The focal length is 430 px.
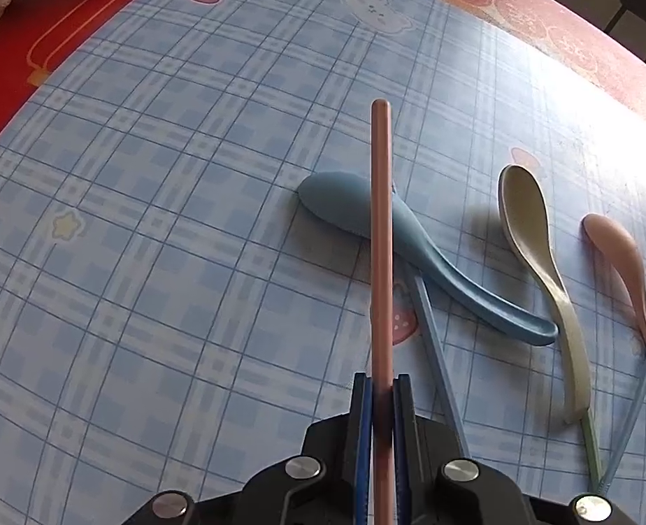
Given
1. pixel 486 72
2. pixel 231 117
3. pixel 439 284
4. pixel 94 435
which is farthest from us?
pixel 486 72

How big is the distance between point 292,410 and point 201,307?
0.188ft

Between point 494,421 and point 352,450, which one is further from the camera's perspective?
point 494,421

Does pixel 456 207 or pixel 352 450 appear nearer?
pixel 352 450

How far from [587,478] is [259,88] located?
28.9 cm

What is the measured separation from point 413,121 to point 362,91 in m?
0.038

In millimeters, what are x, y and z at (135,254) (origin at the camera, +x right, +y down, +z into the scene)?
(-85, -4, 180)

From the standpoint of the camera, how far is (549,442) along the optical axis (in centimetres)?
18.2

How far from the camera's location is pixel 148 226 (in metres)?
0.188

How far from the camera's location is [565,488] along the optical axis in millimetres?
172

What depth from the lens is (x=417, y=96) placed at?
26.9 cm

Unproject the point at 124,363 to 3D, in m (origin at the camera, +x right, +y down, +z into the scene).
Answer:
(-0.082, 0.040, 0.160)

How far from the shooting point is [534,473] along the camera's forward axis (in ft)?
0.566

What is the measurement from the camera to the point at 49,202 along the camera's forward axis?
0.181 meters

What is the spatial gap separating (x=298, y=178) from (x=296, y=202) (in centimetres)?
1.5

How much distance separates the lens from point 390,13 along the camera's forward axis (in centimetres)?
31.3

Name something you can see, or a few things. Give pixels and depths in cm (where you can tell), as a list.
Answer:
- pink spoon (635, 286): 22.7 cm
- blue spoon (418, 258): 19.8 cm
- cream spoon (544, 265): 21.4 cm
- pink chopstick (379, 244)

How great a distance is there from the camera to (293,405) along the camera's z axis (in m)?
0.168
